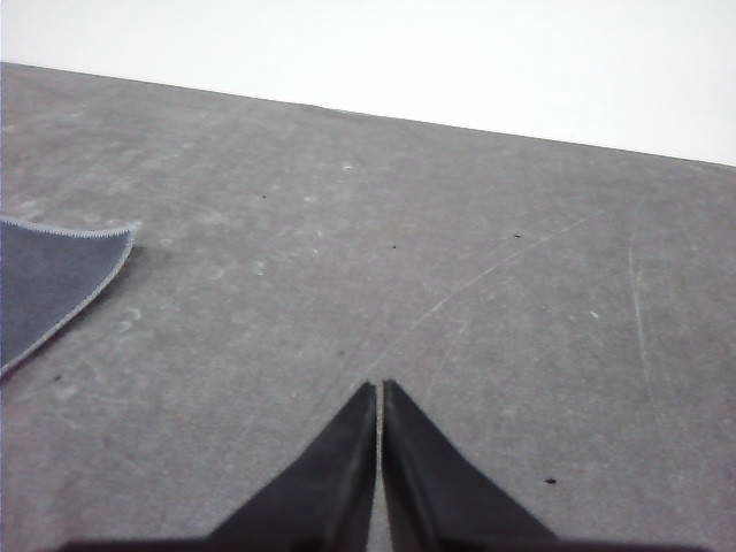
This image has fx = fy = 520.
<question>Quick one: the surface at <489, 31> nearer the lens than the surface at <59, 189>? (Y/N)</question>
<answer>N.</answer>
<question>The surface at <447, 428> — depth?</question>
<answer>The distance between the lens and the surface at <447, 428> is 26.3 cm.</answer>
<question>What's the distance to the surface at <404, 385> from the camera position?</question>
<answer>From the lens, the surface at <404, 385> is about 28.5 cm away.</answer>
<question>Distance of the surface at <327, 304> from the lens?</question>
<answer>From where the picture was taken, the surface at <327, 304> is about 33.9 cm away.</answer>
<question>How far is it from the surface at <327, 304> over to the surface at <197, 485>?</question>
<answer>The distance of the surface at <327, 304> from the surface at <197, 485> is about 14.3 cm.</answer>
